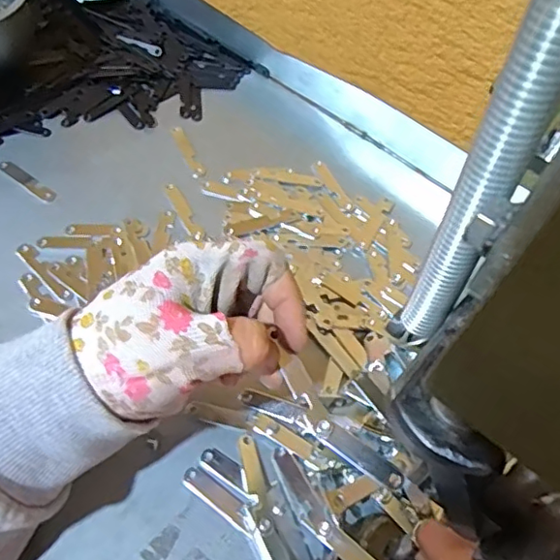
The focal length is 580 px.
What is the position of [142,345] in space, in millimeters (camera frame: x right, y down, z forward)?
(-54, 25, 226)

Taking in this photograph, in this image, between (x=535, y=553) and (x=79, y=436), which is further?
(x=79, y=436)

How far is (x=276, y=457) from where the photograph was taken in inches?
12.74

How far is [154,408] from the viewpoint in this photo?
23.5 centimetres

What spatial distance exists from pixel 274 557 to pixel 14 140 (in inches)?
13.55

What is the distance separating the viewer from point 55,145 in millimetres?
434

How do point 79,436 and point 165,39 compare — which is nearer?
point 79,436

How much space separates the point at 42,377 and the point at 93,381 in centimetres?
2.1

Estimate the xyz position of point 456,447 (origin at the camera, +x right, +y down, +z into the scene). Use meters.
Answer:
(0.037, 0.035, 0.124)

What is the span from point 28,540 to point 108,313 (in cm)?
13.2

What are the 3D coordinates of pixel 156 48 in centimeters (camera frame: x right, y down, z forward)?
(-10.5, -19.5, 48.8)

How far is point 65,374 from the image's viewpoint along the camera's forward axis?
0.229m

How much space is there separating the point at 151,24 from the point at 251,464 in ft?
1.276

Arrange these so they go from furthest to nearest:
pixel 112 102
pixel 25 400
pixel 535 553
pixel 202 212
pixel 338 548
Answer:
1. pixel 112 102
2. pixel 202 212
3. pixel 338 548
4. pixel 25 400
5. pixel 535 553

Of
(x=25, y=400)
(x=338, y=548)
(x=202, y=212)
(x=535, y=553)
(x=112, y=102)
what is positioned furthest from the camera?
(x=112, y=102)

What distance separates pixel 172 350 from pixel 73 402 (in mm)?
46

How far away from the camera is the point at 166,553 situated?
0.961 feet

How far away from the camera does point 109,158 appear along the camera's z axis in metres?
0.430

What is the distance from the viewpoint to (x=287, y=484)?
315 millimetres

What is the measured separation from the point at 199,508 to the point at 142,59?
35.7 centimetres

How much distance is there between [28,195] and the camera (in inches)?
15.87

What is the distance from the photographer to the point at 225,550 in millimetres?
296

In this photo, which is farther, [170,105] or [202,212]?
[170,105]
